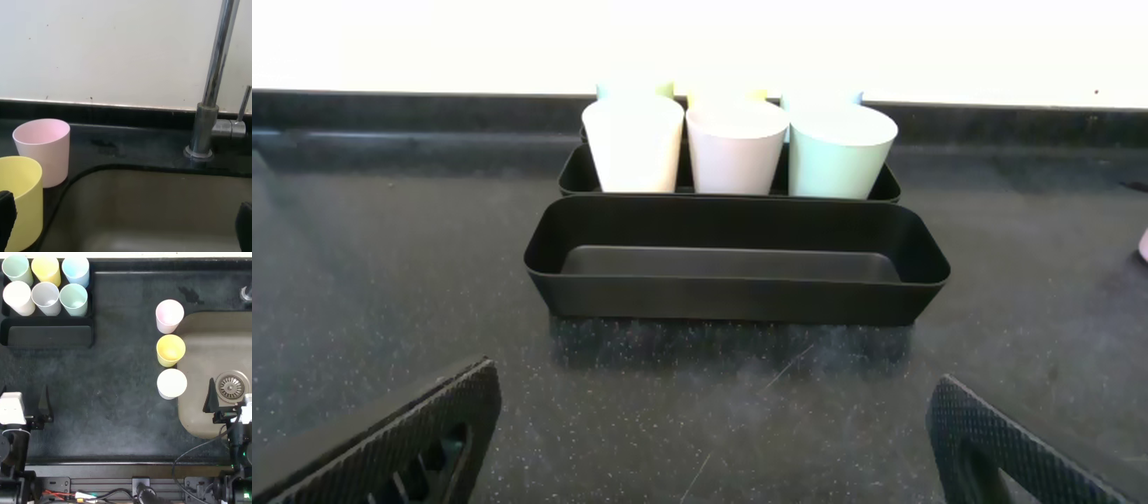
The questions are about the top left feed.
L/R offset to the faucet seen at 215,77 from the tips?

Right: 140 millimeters

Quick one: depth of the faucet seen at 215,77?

Approx. 369 millimeters

